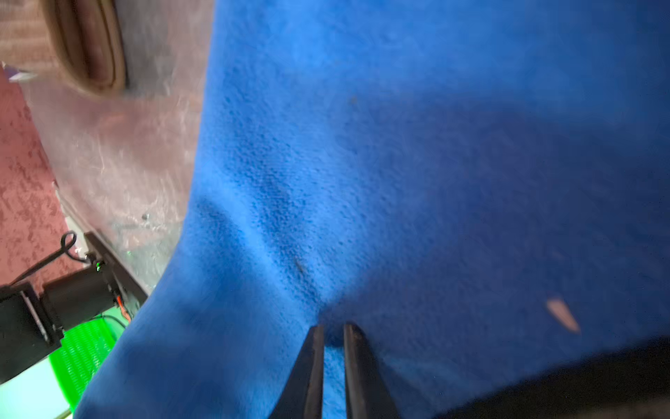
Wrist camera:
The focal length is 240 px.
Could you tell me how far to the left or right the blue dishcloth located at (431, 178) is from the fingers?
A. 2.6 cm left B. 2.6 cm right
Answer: B
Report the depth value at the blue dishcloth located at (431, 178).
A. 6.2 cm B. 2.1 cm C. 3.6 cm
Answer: A
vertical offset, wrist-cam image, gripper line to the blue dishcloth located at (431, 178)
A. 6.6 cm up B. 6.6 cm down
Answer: A
